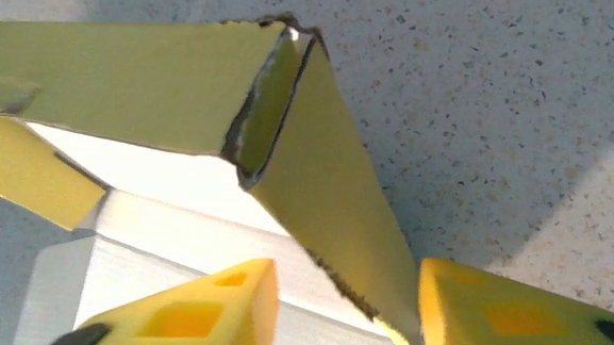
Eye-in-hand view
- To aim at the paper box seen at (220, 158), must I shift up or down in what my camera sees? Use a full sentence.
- To point right at the paper box seen at (220, 158), the image-frame shift for the gripper is up.
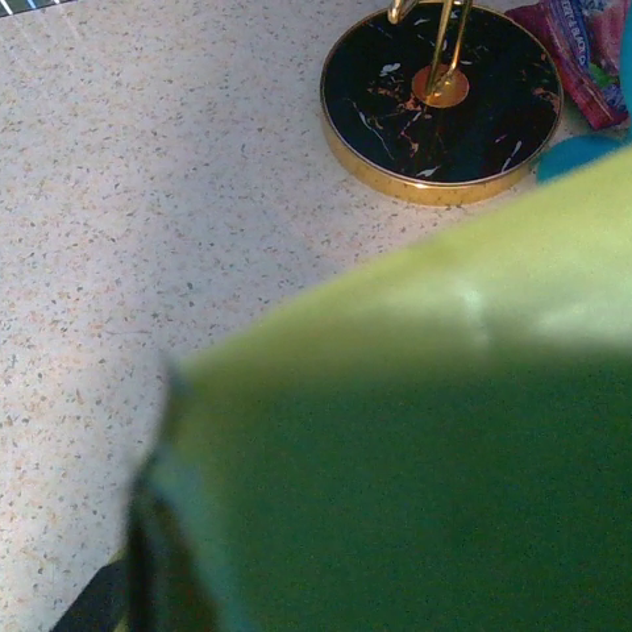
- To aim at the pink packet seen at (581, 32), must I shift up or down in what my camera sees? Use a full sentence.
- To point right at the pink packet seen at (581, 32), the image-frame shift for the gripper is up.
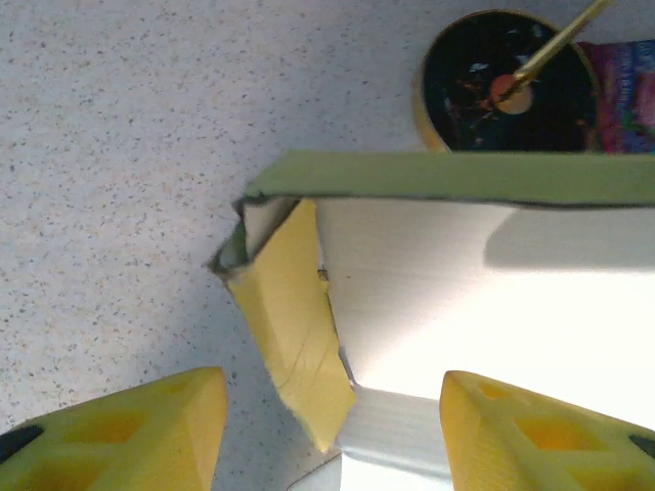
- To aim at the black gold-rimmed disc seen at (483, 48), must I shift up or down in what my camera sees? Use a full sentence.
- To point right at the black gold-rimmed disc seen at (483, 48), the image-frame shift for the gripper is up.
